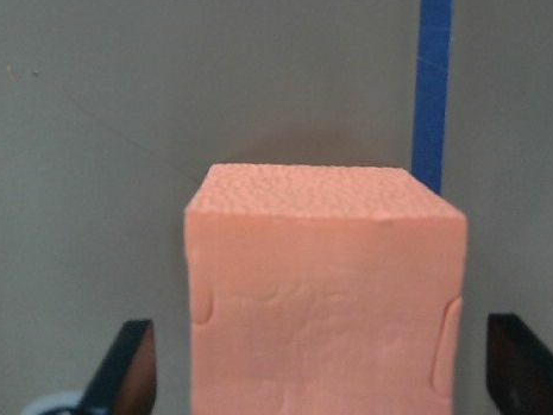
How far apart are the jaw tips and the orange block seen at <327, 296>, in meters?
0.048
